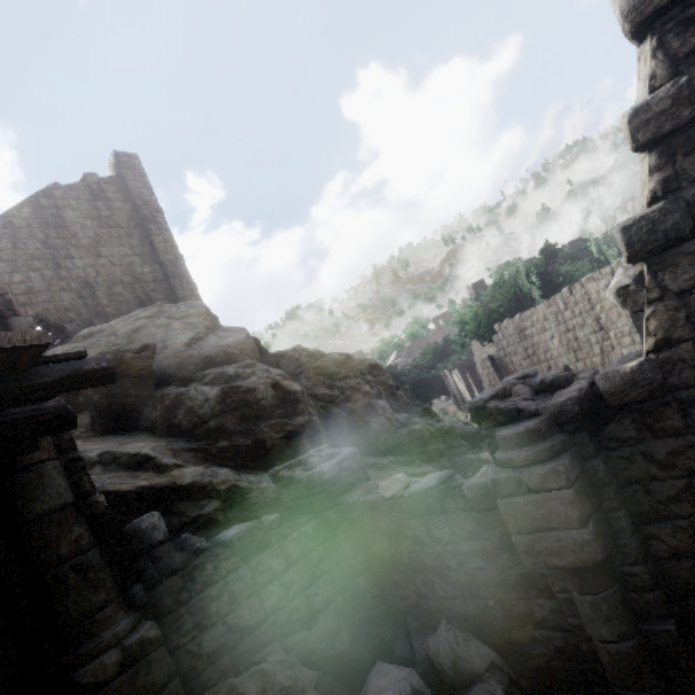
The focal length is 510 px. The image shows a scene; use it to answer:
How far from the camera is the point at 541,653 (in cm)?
719

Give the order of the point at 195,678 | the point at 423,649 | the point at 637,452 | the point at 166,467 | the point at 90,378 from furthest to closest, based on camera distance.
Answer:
the point at 166,467 > the point at 423,649 > the point at 195,678 > the point at 637,452 > the point at 90,378

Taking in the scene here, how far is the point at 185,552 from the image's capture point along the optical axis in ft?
25.0

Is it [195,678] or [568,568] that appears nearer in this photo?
[568,568]

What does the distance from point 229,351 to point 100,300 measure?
29.2ft

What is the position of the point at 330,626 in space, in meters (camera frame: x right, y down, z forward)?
(-0.28, 4.71, 8.35)

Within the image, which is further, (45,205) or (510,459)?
(45,205)

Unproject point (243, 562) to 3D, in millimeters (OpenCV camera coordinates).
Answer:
(-1679, 3500, 8136)

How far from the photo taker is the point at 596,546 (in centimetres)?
550

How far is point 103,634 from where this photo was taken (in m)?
6.05

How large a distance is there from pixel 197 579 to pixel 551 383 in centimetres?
595

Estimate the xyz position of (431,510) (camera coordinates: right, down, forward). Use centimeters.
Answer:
(132, 256, 784)

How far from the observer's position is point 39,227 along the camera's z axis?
22240 millimetres

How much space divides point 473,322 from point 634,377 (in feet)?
93.0

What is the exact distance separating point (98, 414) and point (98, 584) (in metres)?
8.67

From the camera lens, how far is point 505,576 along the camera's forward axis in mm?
7320

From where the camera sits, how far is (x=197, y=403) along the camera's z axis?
46.8 feet

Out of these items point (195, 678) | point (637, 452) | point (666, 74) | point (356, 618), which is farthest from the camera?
point (356, 618)

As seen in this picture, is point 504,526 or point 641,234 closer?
point 641,234

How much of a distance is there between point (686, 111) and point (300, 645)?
28.0ft

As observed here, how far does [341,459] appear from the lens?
990cm

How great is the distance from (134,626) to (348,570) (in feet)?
13.4

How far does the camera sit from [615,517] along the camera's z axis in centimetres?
580
